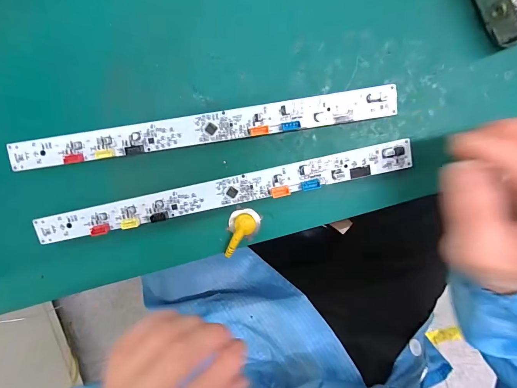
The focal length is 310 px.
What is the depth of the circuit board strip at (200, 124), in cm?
23.2
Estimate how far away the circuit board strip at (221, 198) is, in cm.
23.3
